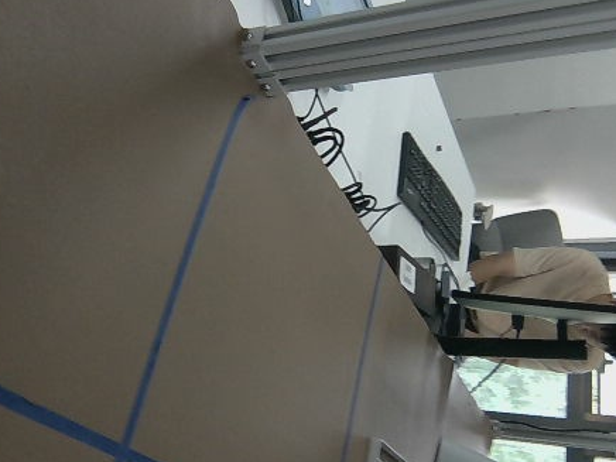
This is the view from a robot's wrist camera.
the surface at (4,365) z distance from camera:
395 mm.
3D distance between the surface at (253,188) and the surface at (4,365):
316 mm.
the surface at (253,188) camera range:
654 mm.
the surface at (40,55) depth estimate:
427 mm.
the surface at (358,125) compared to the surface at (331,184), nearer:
The surface at (331,184).
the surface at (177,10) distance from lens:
554 mm.
